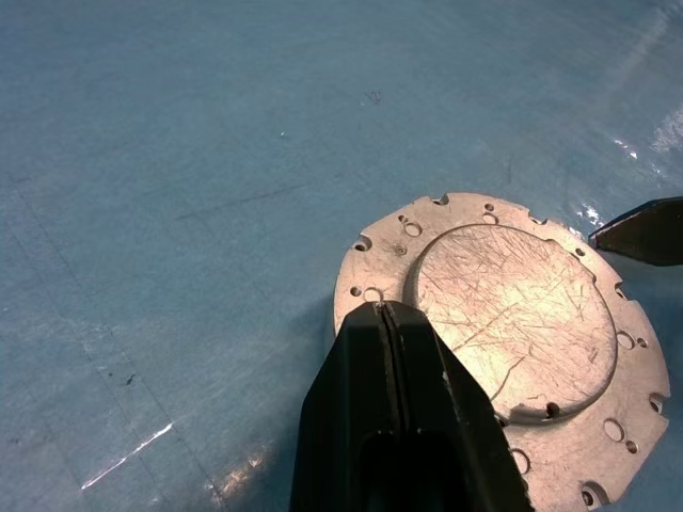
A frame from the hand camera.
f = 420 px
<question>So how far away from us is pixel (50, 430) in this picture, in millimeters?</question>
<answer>111 millimeters</answer>
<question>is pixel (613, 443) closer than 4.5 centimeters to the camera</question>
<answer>no</answer>
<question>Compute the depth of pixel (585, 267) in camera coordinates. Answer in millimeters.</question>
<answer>122 millimeters</answer>
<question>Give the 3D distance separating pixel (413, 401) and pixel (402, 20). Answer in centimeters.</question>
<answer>28.0 centimeters</answer>
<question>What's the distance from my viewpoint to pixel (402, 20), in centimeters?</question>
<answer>27.5 centimeters</answer>
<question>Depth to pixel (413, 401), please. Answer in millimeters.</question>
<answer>64 millimeters</answer>
